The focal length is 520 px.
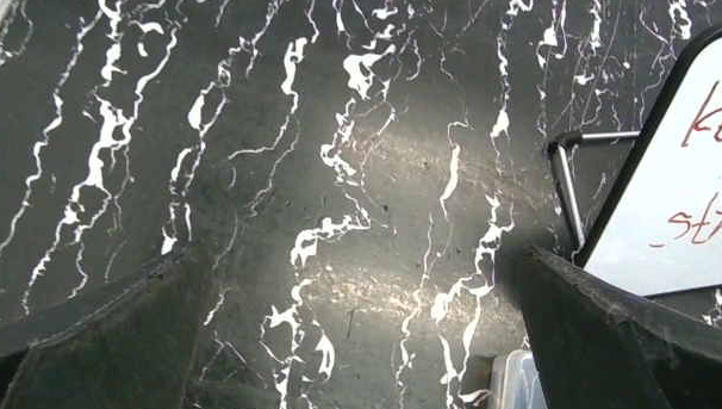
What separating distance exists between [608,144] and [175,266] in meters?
0.42

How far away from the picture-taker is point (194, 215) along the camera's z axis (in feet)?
1.16

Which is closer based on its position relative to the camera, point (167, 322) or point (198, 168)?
point (167, 322)

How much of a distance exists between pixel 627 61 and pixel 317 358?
0.39m

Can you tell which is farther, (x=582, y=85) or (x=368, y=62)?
(x=582, y=85)

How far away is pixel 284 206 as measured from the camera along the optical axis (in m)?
0.37

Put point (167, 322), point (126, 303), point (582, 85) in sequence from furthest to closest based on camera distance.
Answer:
1. point (582, 85)
2. point (167, 322)
3. point (126, 303)

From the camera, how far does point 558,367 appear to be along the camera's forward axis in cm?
11.8

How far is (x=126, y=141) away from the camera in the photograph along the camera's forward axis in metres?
0.36

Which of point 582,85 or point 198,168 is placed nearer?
point 198,168

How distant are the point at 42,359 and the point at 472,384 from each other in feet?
1.08

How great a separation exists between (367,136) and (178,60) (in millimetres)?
153

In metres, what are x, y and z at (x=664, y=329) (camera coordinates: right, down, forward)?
(0.050, 0.021, 0.084)

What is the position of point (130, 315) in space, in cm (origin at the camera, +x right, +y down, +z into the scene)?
(-4.4, 2.1, 10.0)

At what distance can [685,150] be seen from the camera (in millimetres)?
282

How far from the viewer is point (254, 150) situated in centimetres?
37.6

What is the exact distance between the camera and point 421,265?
1.239ft

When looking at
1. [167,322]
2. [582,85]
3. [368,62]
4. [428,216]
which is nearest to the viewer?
[167,322]

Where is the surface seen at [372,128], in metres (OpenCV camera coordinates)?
(0.009, -0.059, 0.400)

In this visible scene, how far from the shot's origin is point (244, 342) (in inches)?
13.33

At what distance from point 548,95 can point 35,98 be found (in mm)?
399

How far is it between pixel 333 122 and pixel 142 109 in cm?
13.7

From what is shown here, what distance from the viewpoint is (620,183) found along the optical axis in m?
0.29
